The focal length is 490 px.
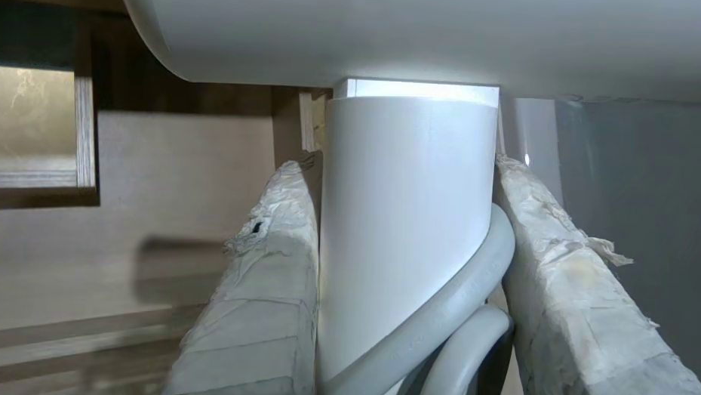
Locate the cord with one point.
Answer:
(441, 310)

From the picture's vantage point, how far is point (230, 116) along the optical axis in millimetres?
751

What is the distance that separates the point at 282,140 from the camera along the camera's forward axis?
0.736 metres

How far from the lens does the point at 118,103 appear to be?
2.240 ft

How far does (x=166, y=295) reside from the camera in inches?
26.79

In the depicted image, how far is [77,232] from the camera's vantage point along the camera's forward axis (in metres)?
0.641

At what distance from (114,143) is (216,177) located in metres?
0.143

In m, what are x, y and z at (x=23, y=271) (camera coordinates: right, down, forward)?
(-0.402, 0.091, 0.610)

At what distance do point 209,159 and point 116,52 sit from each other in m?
0.192

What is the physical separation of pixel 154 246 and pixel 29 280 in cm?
14.9

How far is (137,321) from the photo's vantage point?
0.599 meters

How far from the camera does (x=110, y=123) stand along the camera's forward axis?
2.201ft

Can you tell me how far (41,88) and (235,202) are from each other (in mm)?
295

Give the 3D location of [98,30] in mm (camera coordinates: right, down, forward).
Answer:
(-302, -200, 591)

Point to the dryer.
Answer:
(410, 226)

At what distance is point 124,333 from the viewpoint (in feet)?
1.822
